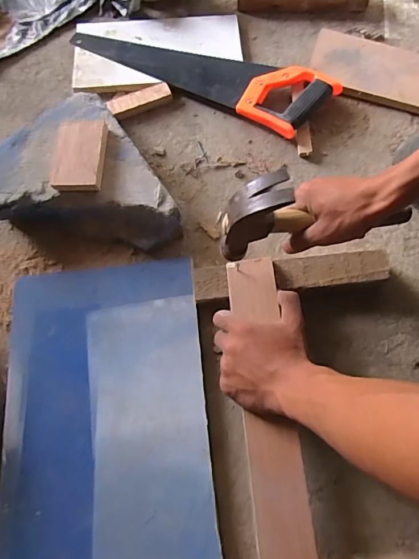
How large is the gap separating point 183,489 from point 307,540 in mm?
139

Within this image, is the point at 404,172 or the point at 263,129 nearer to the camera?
the point at 404,172

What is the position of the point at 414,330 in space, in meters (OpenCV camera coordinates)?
(0.273, 0.062, 0.518)

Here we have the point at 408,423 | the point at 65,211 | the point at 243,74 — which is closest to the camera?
the point at 408,423

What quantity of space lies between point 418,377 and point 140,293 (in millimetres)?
364

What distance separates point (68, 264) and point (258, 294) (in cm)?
26.5

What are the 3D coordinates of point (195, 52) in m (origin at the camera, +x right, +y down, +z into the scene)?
(-0.019, -0.378, 0.632)

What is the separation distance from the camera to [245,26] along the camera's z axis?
65.5 cm

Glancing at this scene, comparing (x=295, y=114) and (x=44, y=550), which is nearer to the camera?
(x=44, y=550)

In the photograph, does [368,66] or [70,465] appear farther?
[368,66]

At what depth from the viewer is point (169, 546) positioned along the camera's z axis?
47.3 centimetres

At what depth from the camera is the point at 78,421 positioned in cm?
51.2

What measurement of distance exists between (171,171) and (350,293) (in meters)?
0.31

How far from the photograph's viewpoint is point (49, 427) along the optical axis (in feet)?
1.68

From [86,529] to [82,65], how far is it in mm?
622

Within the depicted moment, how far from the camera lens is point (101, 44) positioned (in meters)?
0.65

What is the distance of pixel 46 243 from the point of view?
58.8 cm

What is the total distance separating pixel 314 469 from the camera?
1.660 ft

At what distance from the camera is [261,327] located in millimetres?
452

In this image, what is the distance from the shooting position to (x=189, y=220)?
58.2 cm

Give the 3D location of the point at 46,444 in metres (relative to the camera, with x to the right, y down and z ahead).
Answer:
(-0.169, 0.170, 0.507)

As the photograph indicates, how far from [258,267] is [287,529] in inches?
10.52

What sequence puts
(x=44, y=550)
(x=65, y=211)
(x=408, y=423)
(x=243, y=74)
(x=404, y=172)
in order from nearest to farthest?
1. (x=408, y=423)
2. (x=404, y=172)
3. (x=44, y=550)
4. (x=65, y=211)
5. (x=243, y=74)
